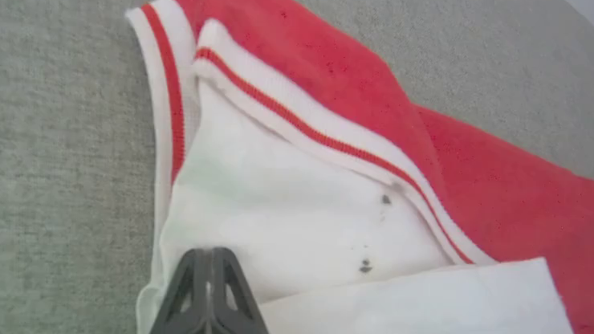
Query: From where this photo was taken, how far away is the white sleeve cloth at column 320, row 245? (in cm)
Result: 11.5
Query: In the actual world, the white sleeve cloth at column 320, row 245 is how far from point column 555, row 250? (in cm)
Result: 15.0
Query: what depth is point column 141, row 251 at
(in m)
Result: 0.094
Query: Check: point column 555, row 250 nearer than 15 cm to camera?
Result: no
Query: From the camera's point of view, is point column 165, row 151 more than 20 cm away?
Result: no
